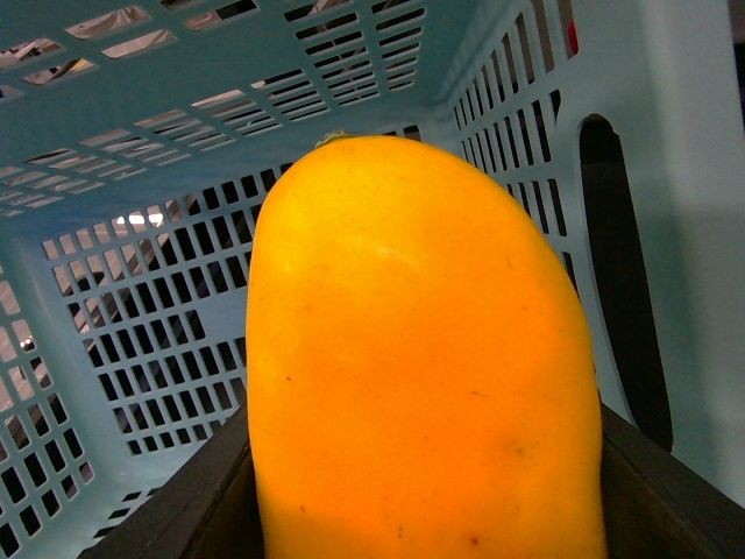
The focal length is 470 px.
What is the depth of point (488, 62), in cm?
19.1
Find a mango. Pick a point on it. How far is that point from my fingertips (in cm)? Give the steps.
Where the fingertips would meet: pixel (409, 389), depth ≈ 10.0 cm
Mango: pixel (425, 351), depth ≈ 6.6 cm
Ahead = object depth − fingertip depth = 6.6 − 10.0 = -3.4 cm
Right of the fingertips ≈ 0.0 cm
Down from the fingertips ≈ -1.3 cm
Distance = √(ahead² + right² + down²) = √((-3.4)² + 0.0² + (-1.3)²) = 3.6 cm
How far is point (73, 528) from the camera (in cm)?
29.5
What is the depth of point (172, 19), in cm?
13.9
